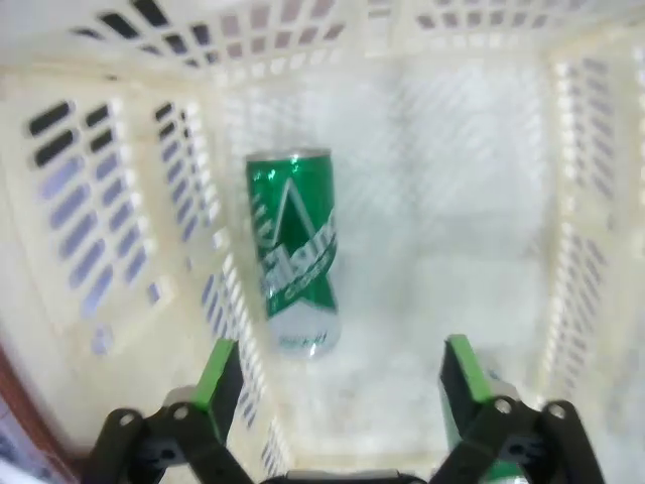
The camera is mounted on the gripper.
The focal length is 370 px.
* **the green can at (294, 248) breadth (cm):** 4.6
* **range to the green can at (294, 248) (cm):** 20.4
